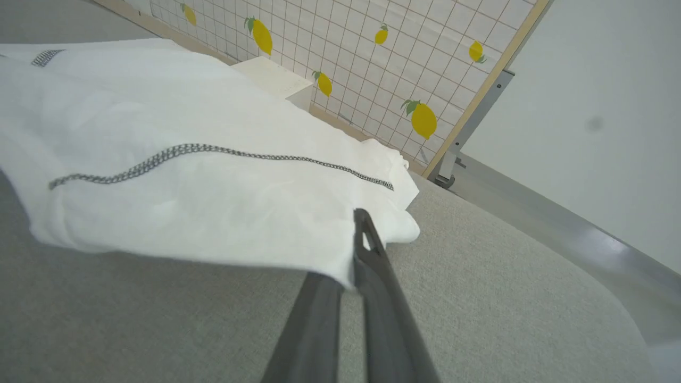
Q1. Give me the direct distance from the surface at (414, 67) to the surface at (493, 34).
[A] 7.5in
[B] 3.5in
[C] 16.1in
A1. A

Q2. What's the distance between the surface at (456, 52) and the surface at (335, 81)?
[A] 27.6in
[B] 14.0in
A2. B

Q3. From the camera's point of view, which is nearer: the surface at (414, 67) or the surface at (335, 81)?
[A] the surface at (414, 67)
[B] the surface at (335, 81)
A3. A

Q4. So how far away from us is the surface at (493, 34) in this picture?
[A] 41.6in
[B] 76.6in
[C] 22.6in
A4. C

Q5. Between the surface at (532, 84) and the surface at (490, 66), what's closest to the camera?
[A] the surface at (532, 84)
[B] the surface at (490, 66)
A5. B

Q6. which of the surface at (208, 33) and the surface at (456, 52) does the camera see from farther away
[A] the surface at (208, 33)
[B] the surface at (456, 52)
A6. A

